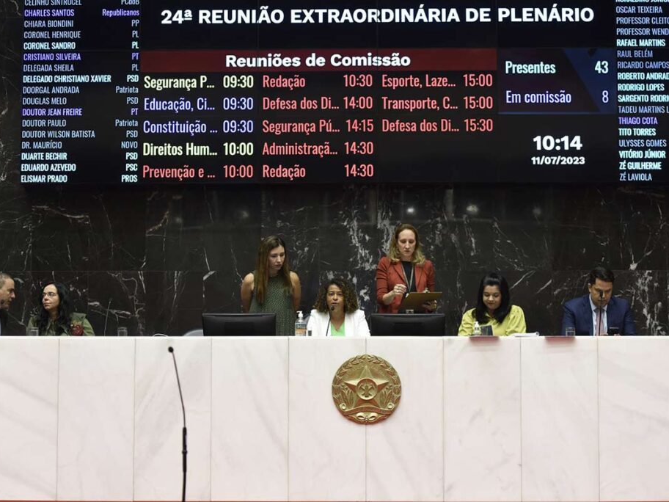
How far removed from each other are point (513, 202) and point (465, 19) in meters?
1.68

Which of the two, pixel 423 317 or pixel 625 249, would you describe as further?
pixel 625 249

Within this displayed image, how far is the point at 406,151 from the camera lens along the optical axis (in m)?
8.20

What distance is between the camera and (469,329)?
676 cm

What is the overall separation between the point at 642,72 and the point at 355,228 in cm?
285

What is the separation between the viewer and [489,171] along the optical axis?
8.19m

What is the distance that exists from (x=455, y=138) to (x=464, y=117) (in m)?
0.20

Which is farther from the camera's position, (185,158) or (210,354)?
(185,158)

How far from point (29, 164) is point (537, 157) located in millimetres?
4441

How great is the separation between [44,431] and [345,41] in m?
4.24

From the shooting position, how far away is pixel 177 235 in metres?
8.52

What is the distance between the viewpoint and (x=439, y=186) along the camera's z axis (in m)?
8.47

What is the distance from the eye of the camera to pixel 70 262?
8506 millimetres

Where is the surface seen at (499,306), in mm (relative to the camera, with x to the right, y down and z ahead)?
(1184, 398, 6755)

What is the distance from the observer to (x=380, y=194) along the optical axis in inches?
334

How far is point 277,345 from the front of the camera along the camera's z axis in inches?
236

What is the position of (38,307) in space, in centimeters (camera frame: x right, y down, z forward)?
(-263, 50, 832)

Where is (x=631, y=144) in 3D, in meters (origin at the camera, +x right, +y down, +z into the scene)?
(2.57, -0.92, 8.14)

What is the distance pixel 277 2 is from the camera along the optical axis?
8.34 m

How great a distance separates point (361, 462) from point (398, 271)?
2.18 meters

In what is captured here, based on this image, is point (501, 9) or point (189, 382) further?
point (501, 9)
